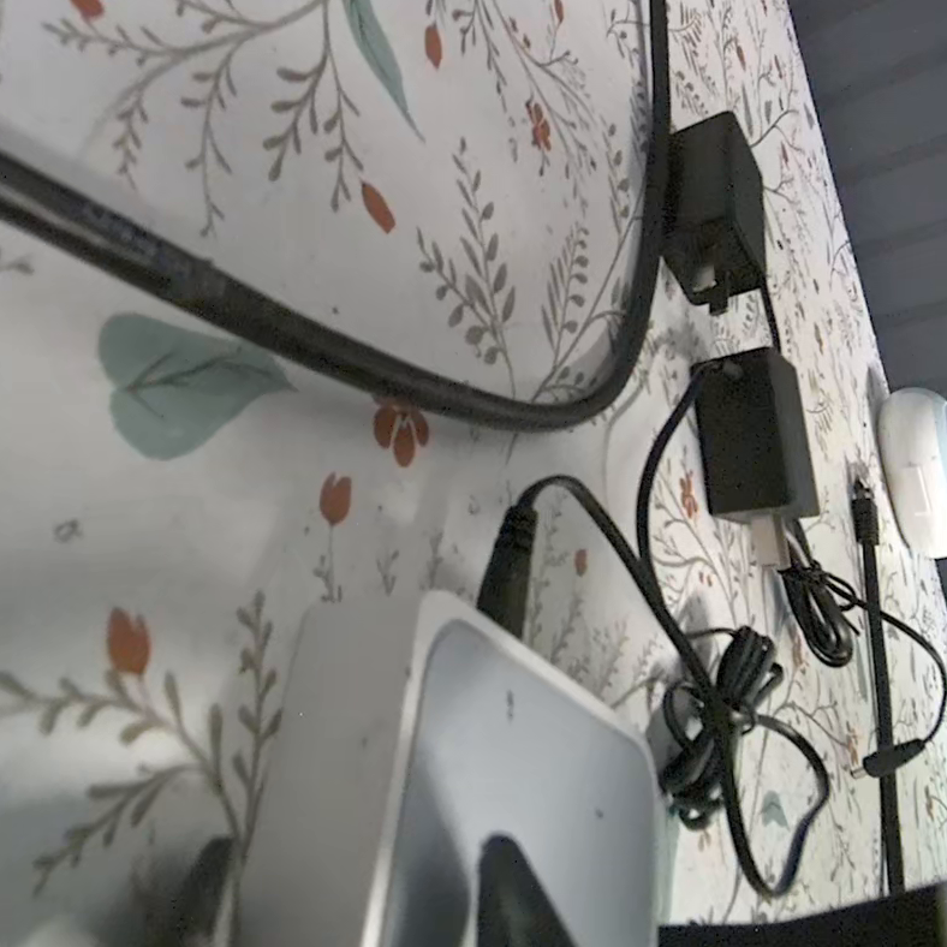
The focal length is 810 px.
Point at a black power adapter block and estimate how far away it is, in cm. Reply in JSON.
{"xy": [746, 395], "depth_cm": 25.9}
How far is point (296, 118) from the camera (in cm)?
13.7
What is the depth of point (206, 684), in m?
0.103
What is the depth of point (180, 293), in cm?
9.3
